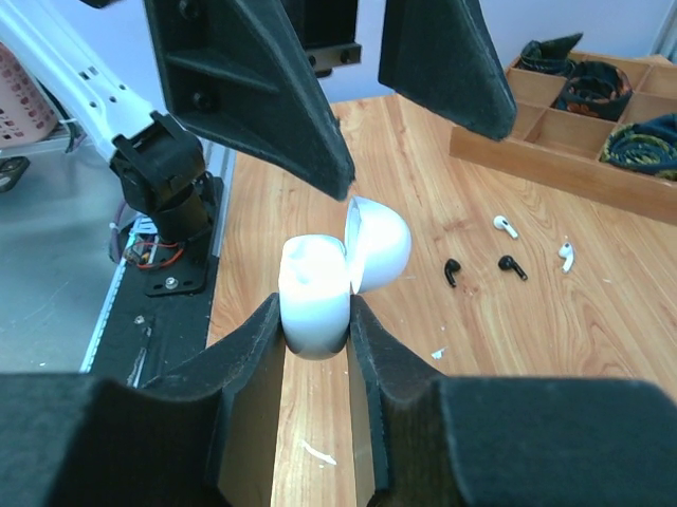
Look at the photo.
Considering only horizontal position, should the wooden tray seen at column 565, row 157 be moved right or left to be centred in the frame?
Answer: Left.
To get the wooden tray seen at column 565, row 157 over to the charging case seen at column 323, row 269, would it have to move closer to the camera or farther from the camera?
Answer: Closer.
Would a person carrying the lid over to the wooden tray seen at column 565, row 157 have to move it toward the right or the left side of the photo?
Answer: Right.
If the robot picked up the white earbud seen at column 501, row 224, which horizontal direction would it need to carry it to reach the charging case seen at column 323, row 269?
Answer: Left.
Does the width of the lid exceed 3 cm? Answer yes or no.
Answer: No.
